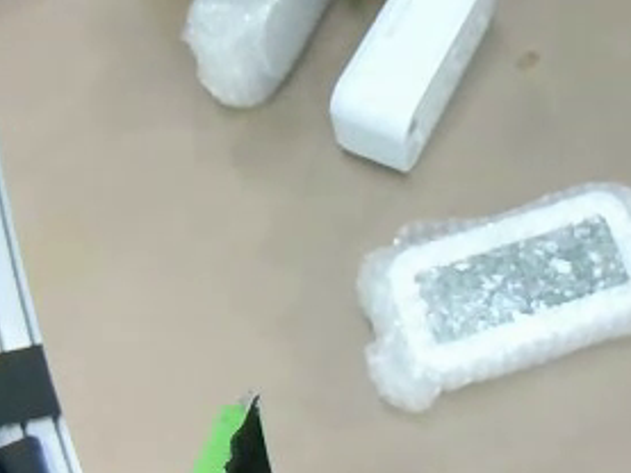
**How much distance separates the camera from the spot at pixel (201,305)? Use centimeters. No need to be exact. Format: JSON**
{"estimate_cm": 49}

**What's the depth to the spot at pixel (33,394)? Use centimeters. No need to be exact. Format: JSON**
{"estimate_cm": 63}

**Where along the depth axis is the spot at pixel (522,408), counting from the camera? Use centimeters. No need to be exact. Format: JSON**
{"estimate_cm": 45}

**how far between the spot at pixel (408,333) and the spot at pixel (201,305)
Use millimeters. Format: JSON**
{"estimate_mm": 140}

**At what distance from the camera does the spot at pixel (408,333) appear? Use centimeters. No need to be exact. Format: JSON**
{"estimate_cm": 42}

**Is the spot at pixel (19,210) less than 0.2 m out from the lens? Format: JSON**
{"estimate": false}

